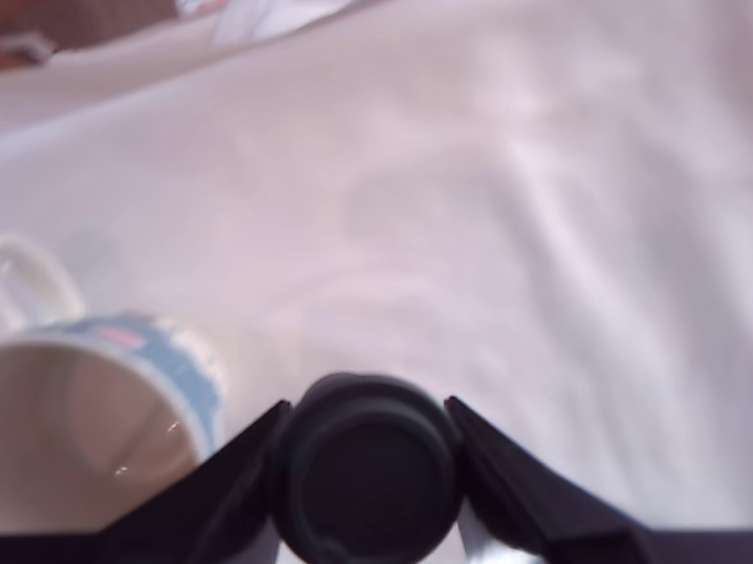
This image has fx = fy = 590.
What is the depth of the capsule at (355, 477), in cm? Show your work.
Real size ≈ 3.2 cm
Edges: (270, 477), (460, 477)
Size in the image = 460 − 270 = 190 px
Distance = focal length × real size ÷ size in the image = 590 × 3.2 ÷ 190 = 9.9 cm
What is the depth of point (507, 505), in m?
0.087
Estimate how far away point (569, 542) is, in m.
0.069
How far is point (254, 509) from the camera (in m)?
0.098
